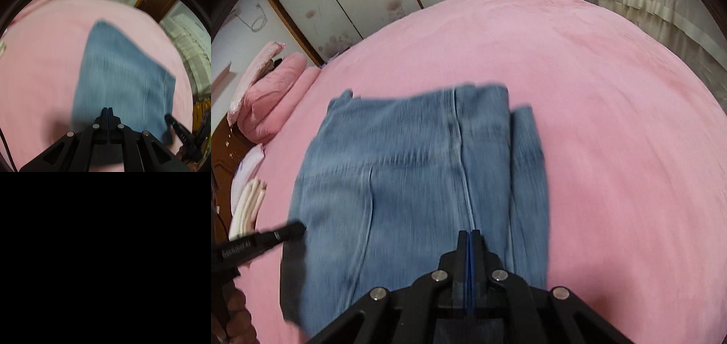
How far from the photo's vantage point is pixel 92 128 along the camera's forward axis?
0.077 metres

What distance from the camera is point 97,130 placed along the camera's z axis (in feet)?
0.246
